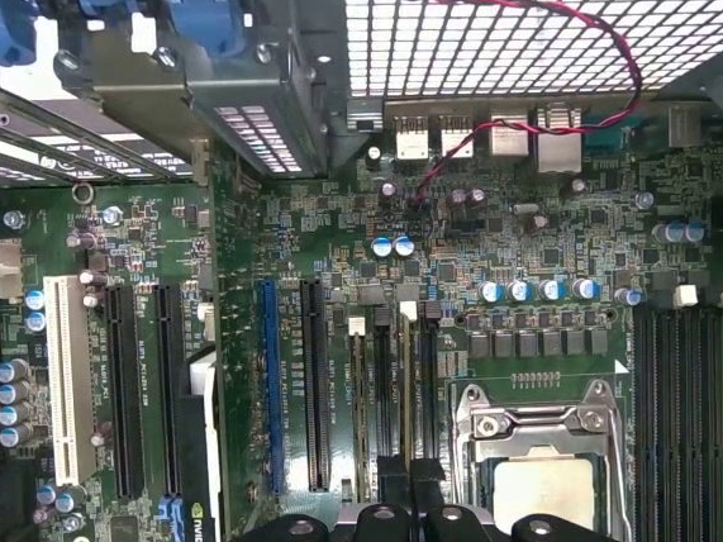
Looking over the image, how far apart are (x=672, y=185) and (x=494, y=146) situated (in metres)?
0.092

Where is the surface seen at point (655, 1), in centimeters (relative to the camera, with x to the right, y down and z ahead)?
(6.8, -6.3, 11.6)

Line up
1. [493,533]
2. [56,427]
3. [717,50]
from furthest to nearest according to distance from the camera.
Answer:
[56,427]
[717,50]
[493,533]

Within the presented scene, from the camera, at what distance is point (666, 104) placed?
189mm

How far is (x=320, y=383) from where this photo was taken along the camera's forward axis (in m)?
0.211

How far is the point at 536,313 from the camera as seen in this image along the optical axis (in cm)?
21.6

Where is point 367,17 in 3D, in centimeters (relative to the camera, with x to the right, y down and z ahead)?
(0.2, -6.0, 12.0)

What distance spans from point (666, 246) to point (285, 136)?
0.565 ft

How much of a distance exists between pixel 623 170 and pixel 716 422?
11.7 centimetres

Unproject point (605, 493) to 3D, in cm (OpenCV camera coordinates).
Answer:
(10.7, 9.7, 21.1)

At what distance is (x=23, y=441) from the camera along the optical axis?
21.4 cm

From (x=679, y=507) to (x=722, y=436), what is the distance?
0.121ft

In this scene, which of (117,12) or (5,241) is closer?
(117,12)

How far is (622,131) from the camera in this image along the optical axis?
21.0 cm

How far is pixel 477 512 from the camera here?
0.114m

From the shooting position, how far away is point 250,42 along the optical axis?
0.347 ft

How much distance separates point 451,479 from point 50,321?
0.586ft

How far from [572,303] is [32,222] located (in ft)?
0.771

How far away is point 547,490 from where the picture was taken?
208 mm

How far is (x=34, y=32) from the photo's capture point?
0.339 feet

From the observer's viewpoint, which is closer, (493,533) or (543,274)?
(493,533)

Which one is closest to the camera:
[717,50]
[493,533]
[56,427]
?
[493,533]
